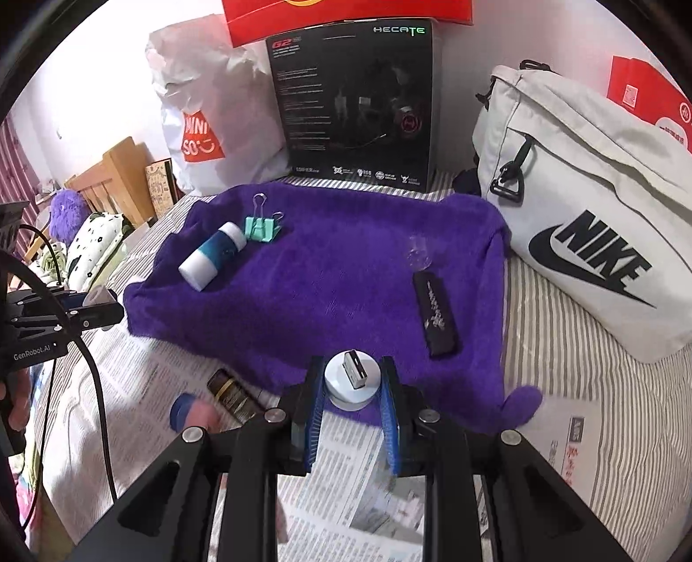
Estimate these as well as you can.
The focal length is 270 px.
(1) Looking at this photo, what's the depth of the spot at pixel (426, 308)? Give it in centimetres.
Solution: 20.6 centimetres
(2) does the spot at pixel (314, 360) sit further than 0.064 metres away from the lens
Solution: Yes
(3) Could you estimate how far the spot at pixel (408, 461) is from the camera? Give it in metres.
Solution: 0.062 metres
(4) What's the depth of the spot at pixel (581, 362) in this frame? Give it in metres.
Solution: 0.164 metres
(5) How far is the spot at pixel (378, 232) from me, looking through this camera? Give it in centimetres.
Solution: 28.5 centimetres
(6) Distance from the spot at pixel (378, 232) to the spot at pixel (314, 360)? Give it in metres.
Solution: 0.197 metres
